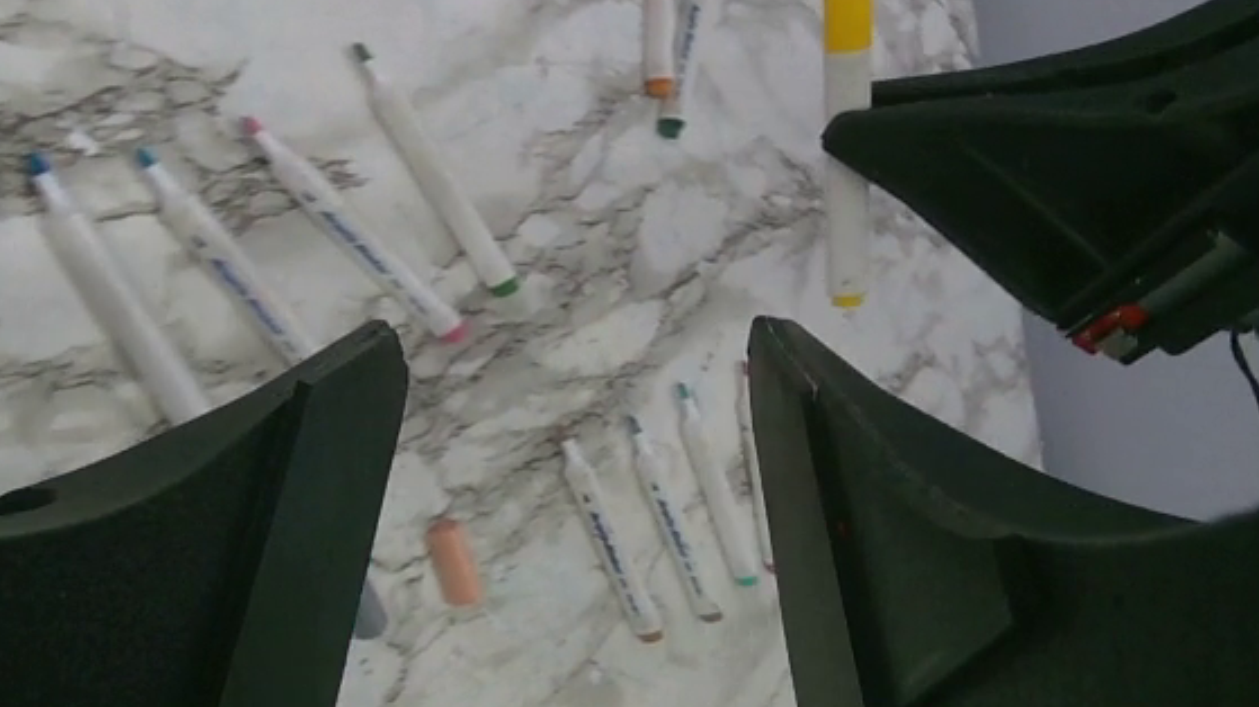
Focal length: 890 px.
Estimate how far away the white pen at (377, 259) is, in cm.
31.9
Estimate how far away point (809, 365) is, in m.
0.12
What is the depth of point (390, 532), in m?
0.32
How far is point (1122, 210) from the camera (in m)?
0.22
